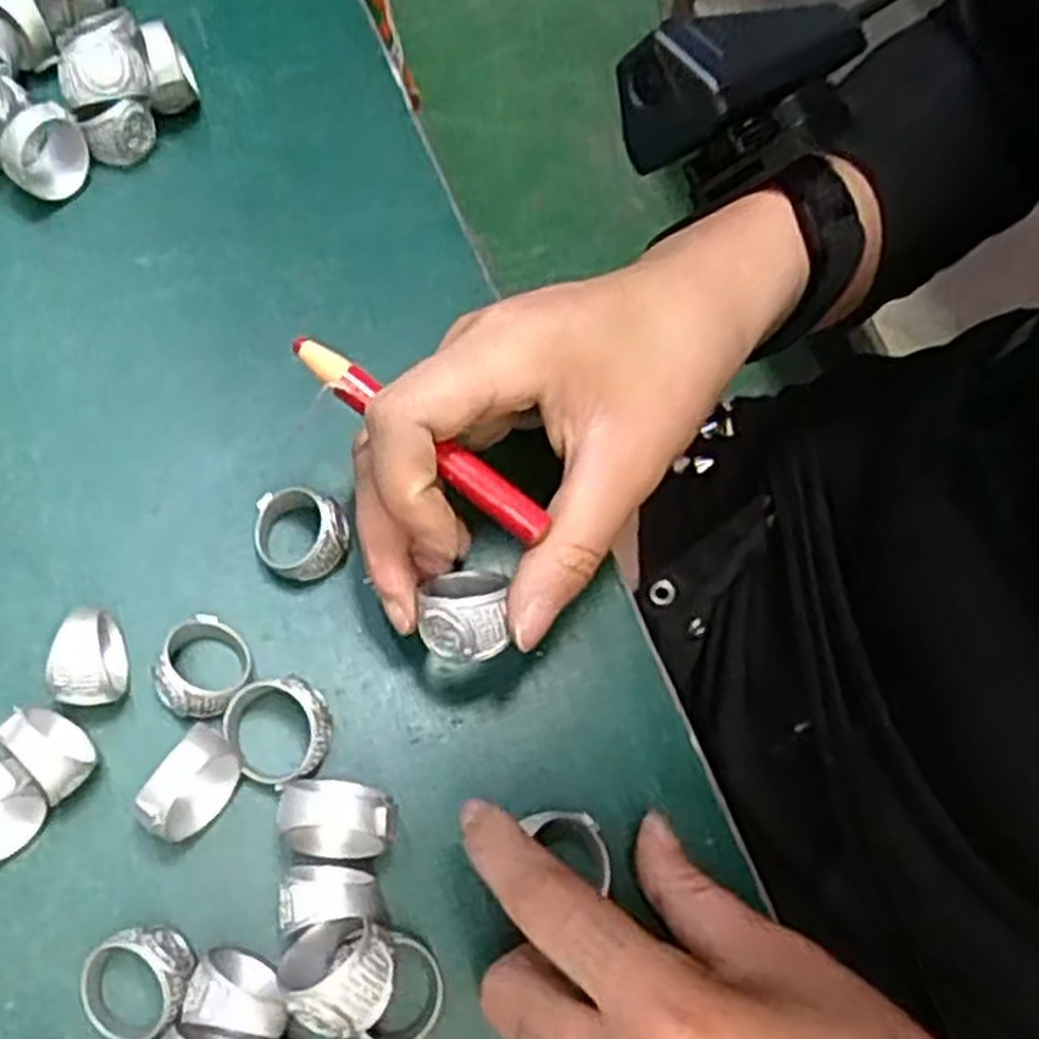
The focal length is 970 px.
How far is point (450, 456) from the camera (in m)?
0.231
